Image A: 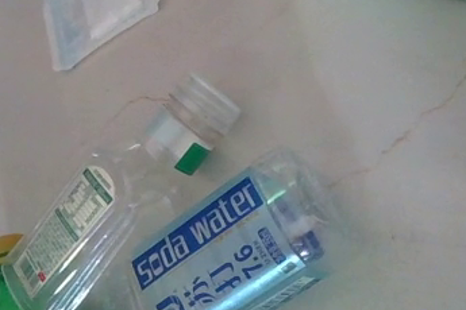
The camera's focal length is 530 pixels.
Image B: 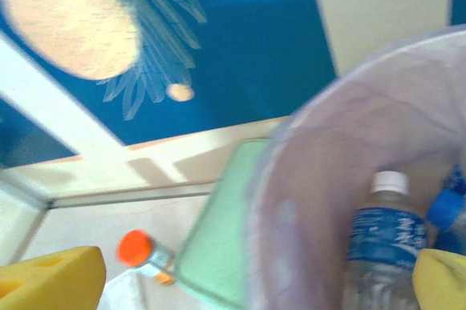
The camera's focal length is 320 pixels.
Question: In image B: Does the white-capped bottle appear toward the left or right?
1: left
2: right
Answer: 2

